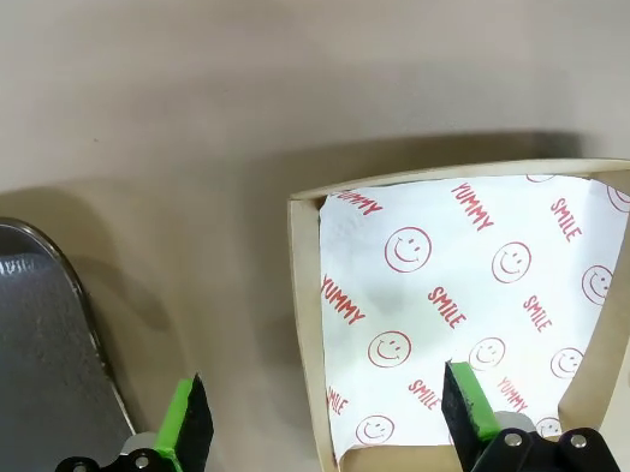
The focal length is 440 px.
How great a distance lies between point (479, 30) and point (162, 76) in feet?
0.362

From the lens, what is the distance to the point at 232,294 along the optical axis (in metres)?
0.160

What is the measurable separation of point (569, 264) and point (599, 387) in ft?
0.206

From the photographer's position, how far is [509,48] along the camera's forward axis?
0.446ft

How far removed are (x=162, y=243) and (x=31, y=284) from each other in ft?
0.208

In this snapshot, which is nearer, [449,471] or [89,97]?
[89,97]

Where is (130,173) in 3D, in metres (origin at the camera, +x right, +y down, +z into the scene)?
(-0.065, -0.022, 0.144)

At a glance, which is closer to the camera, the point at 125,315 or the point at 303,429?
the point at 125,315

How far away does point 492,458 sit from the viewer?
0.274 ft

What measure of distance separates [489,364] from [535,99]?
0.113m

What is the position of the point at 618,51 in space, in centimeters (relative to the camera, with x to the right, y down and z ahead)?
(12.3, -7.7, 13.6)

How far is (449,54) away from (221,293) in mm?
119

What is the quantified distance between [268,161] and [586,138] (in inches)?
4.90

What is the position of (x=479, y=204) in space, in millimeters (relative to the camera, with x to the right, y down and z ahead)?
(59, -11, 150)

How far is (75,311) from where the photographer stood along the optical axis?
156 millimetres

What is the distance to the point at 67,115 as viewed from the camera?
13.6 cm

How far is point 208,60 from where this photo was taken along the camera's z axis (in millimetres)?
134

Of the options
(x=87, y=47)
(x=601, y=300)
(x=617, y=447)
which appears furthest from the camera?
(x=617, y=447)

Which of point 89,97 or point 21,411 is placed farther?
point 21,411

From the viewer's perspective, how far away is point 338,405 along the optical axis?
6.75 inches

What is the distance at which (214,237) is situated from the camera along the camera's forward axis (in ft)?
0.501

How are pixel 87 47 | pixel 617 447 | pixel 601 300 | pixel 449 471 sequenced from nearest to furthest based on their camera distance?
pixel 87 47 < pixel 601 300 < pixel 449 471 < pixel 617 447

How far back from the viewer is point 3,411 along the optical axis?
0.171m
